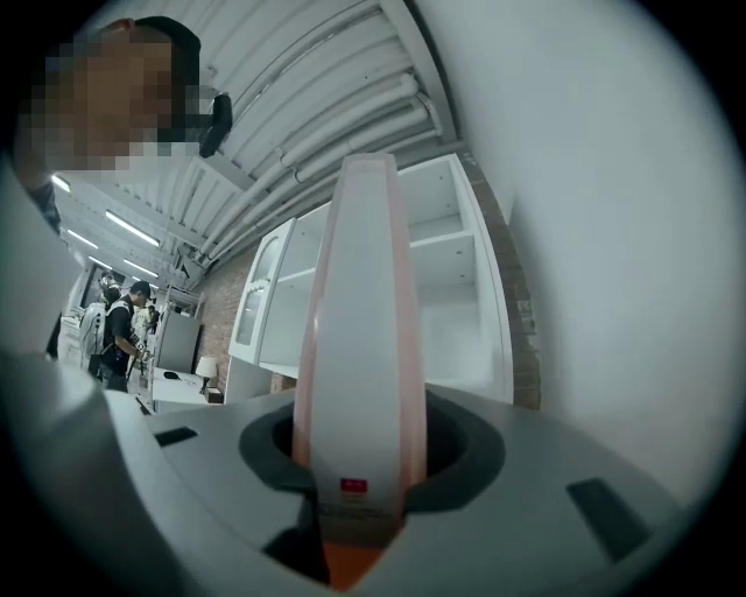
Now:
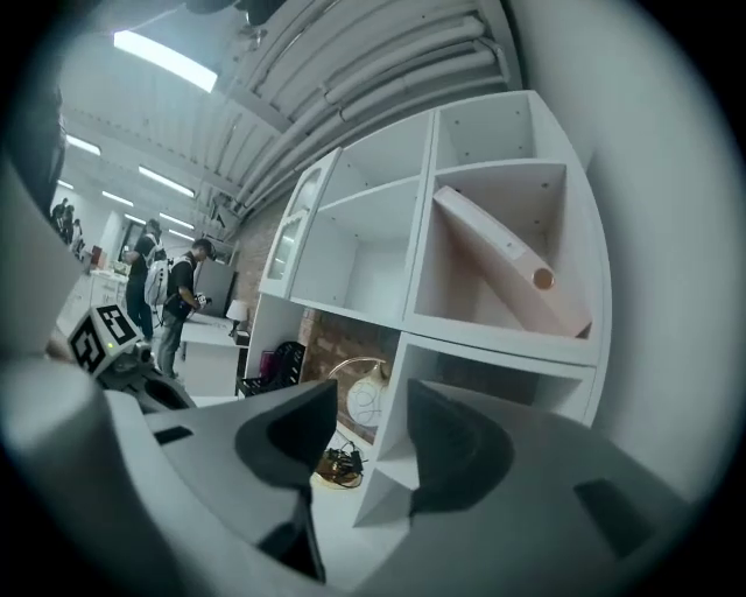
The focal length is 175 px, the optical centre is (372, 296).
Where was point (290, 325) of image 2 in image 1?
[261, 389]
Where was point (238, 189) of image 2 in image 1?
[202, 240]
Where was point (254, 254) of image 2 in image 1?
[220, 308]
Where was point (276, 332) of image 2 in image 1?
[249, 395]
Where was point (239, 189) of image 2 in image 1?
[203, 240]
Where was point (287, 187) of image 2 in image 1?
[250, 240]
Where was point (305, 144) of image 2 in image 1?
[266, 201]
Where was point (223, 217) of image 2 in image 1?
[187, 267]
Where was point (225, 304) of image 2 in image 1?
[193, 360]
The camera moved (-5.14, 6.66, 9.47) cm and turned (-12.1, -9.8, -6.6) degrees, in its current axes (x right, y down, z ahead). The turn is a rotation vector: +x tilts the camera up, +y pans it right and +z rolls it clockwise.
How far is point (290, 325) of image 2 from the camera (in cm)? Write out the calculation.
Match in image 1: (261, 389)
Lens distortion: too large to triangulate
Depth by eye ≈ 82.3 cm
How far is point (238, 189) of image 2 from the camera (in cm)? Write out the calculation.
Match in image 1: (202, 240)
Lens distortion: too large to triangulate
Depth by eye ≈ 234.4 cm
